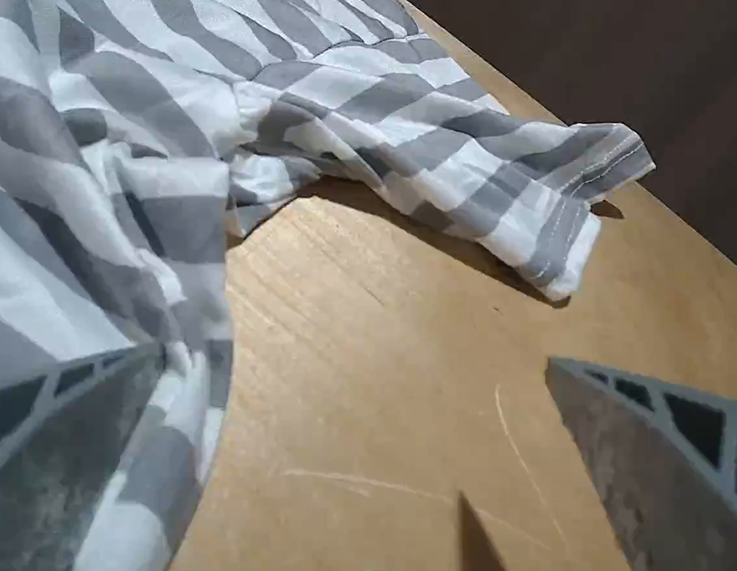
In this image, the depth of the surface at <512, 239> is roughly 22.2 cm.
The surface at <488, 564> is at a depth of 14.6 cm.
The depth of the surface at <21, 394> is 8.5 cm.
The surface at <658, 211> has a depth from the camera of 37.7 cm.
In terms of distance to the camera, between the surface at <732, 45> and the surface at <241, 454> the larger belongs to the surface at <732, 45>.
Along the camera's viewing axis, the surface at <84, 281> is 12.5 cm out.
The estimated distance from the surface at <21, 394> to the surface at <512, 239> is 17.2 cm.
